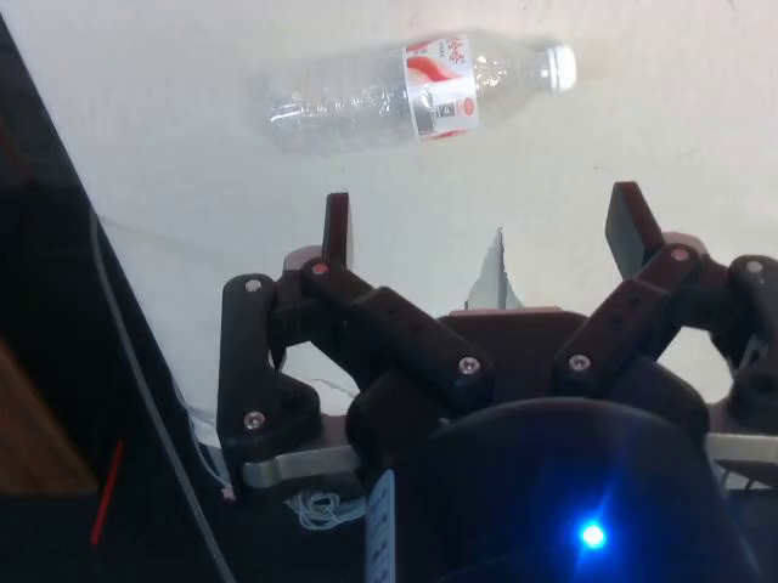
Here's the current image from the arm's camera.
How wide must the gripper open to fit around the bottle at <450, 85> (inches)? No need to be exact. 3 in
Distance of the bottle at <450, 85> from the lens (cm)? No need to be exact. 52 cm
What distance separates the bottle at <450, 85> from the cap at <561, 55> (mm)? 101 mm
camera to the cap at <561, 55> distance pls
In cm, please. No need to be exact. 56 cm
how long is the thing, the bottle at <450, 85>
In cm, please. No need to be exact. 25 cm
